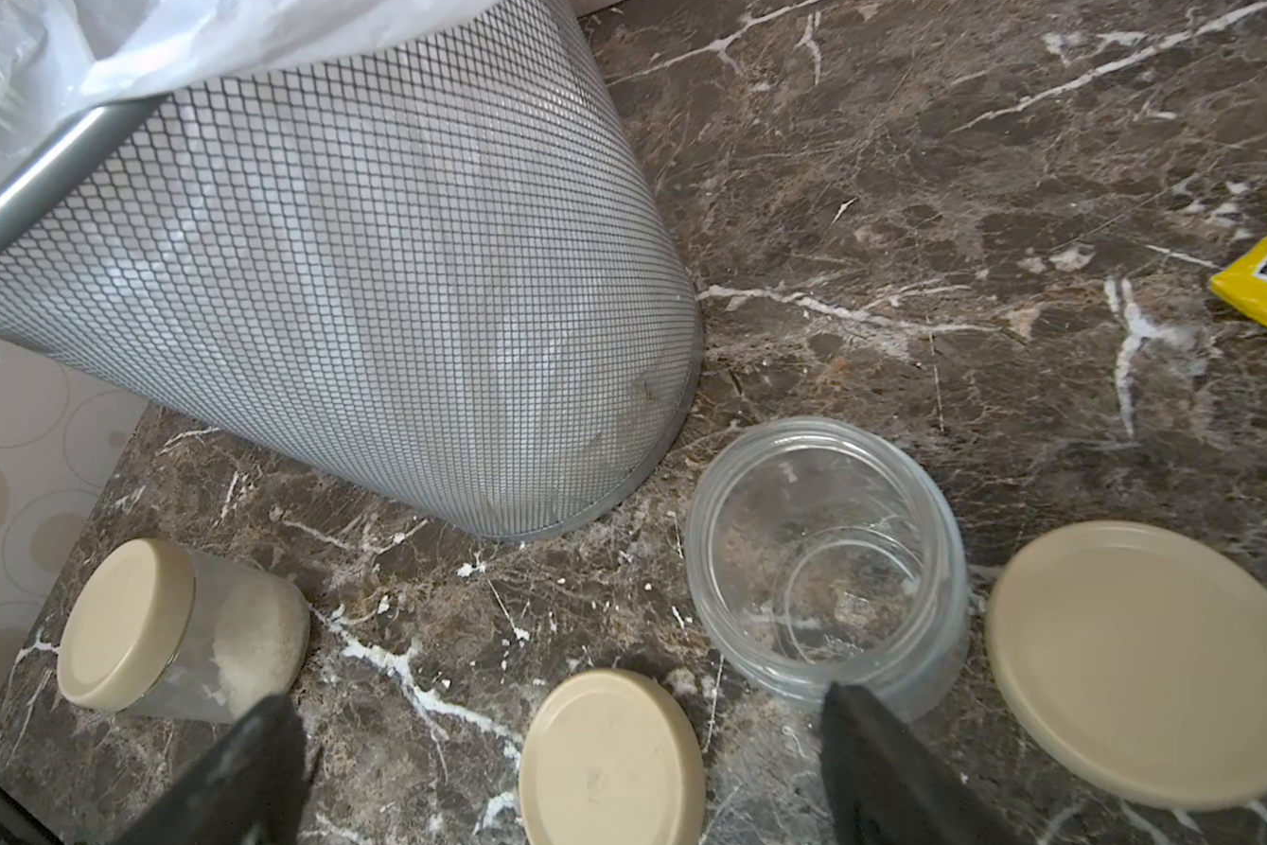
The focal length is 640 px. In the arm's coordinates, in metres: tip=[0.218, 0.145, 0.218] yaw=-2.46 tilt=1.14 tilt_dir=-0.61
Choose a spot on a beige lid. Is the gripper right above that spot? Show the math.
Beige lid: pixel (127, 619)
Spot straight below the gripper: (838, 791)
Gap right in the image ≈ -0.324 m
Gap up in the image ≈ 0.070 m
Image right, in the arm's axes = (cos(yaw), sin(yaw)) = (cos(-2.46), sin(-2.46)) = (-0.777, -0.630)
Image up, in the arm's axes = (-sin(yaw), cos(yaw)) = (0.630, -0.777)
Move = gap right · image right + gap up · image up = -0.324 · (-0.777, -0.630) + 0.070 · (0.630, -0.777) = (0.296, 0.150) m
New position = tip + move = (0.218, 0.145) + (0.296, 0.150) = (0.514, 0.295) m
Distance to move = √(0.296² + 0.150²) = 0.332 m
Lined up (within 0.02 m)? 0.332 ≥ 0.02, so no
